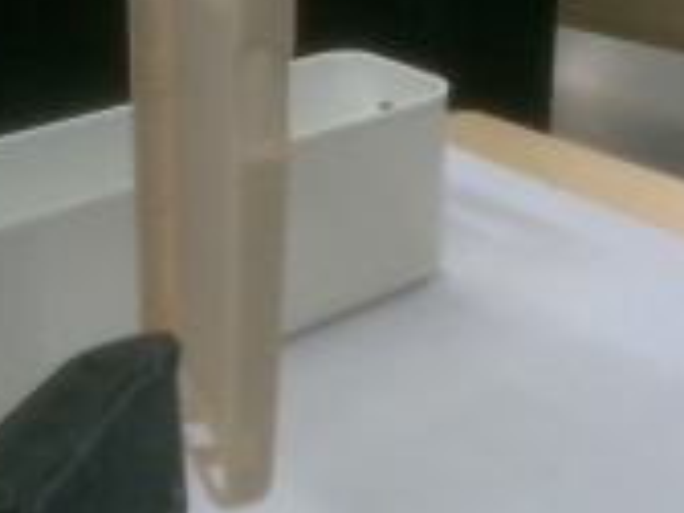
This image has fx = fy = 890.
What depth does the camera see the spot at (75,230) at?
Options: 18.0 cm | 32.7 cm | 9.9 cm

32.7 cm

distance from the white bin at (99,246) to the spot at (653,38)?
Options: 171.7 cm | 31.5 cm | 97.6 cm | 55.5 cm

171.7 cm

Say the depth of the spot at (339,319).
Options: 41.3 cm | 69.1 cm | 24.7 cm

41.3 cm

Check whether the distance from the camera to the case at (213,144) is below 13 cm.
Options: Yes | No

No

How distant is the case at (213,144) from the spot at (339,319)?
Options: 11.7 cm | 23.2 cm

23.2 cm

